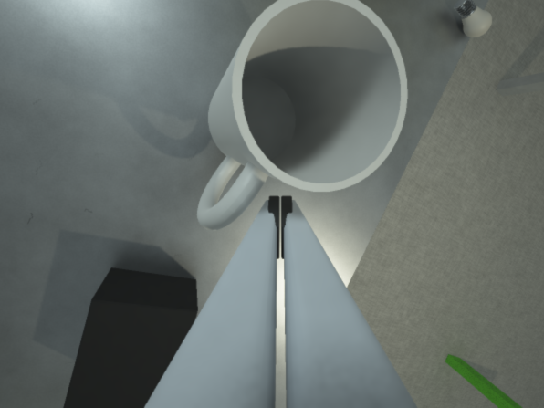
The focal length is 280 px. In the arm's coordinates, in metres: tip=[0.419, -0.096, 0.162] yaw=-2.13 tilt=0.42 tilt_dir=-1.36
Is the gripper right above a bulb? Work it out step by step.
Bulb: at (473, 17)
Spot straight below the gripper: (249, 187)
Error right in the image ≈ 0.184 m
Error up in the image ≈ 0.133 m
Image right, in the arm's axes = (cos(yaw), sin(yaw)) = (cos(-2.13), sin(-2.13)) = (-0.531, -0.848)
Image up, in the arm's axes = (-sin(yaw), cos(yaw)) = (0.848, -0.531)
Move = error right × image right + error up × image up = 0.184 × (-0.531, -0.848) + 0.133 × (0.848, -0.531) = (0.015, -0.227) m
Target = tip + move = (0.419, -0.096) + (0.015, -0.227) = (0.434, -0.323) m
Length of the move = √(0.015² + (-0.227)²) = 0.227 m
Lined up (within 0.02 m)? 0.227 ≥ 0.02, so no
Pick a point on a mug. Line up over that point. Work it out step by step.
Mug: at (305, 101)
Spot straight below the gripper: (249, 187)
Error right in the image ≈ 0.033 m
Error up in the image ≈ 0.058 m
Image right, in the arm's axes = (cos(yaw), sin(yaw)) = (cos(-2.13), sin(-2.13)) = (-0.531, -0.848)
Image up, in the arm's axes = (-sin(yaw), cos(yaw)) = (0.848, -0.531)
Move = error right × image right + error up × image up = 0.033 × (-0.531, -0.848) + 0.058 × (0.848, -0.531) = (0.032, -0.059) m
Target = tip + move = (0.419, -0.096) + (0.032, -0.059) = (0.451, -0.155) m
Length of the move = √(0.032² + (-0.059)²) = 0.067 m
Already lined up (within 0.02 m)? 0.067 ≥ 0.02, so no
